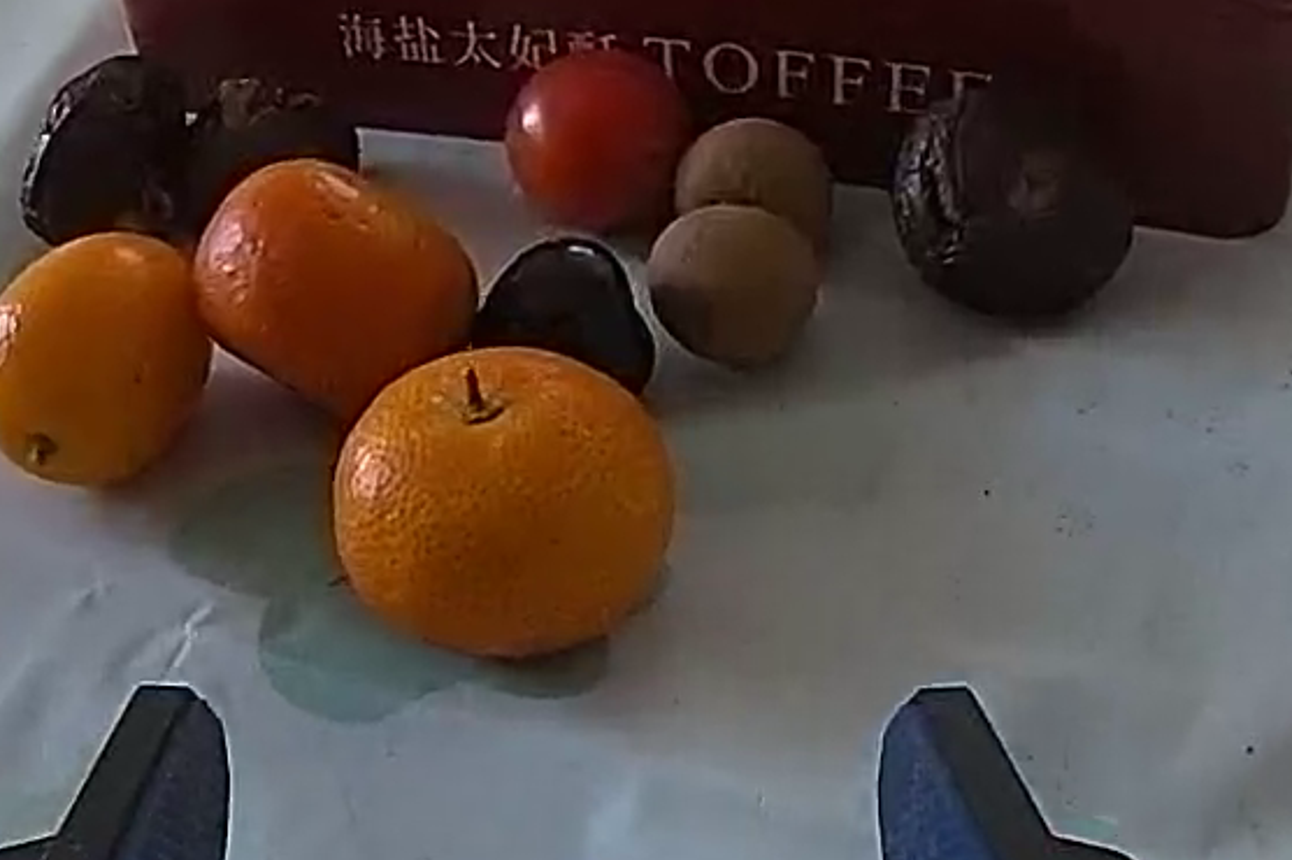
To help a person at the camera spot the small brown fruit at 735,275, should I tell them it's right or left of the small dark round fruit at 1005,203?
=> left
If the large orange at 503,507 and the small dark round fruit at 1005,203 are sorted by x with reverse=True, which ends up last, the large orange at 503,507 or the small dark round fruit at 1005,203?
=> the large orange
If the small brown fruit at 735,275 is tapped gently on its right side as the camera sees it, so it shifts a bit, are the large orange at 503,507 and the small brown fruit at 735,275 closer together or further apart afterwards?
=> closer together
